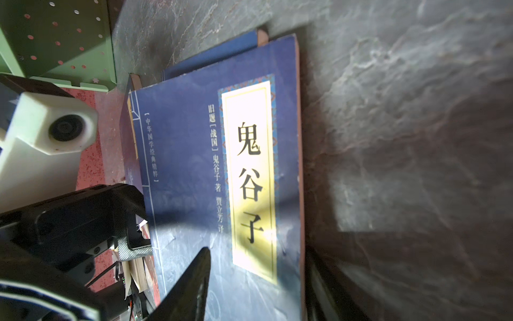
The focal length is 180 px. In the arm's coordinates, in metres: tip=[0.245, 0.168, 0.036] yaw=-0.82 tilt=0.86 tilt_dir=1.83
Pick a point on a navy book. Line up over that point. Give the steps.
Navy book: pixel (220, 124)
Where the gripper would land: (251, 258)
Error right in the picture ≈ -0.020 m
Error up in the picture ≈ 0.067 m
Picture right, in the arm's axes = (cos(yaw), sin(yaw)) = (cos(-0.82), sin(-0.82)) = (0.682, -0.731)
Picture up, in the arm's axes = (-sin(yaw), cos(yaw)) = (0.731, 0.682)
Move = error right × picture right + error up × picture up = -0.020 × (0.682, -0.731) + 0.067 × (0.731, 0.682) = (0.035, 0.060) m
Goal = tip + move = (0.245, 0.168) + (0.035, 0.060) = (0.280, 0.228) m
Length of the move = √(0.035² + 0.060²) = 0.069 m
Already lined up (within 0.02 m)? 0.069 ≥ 0.02, so no
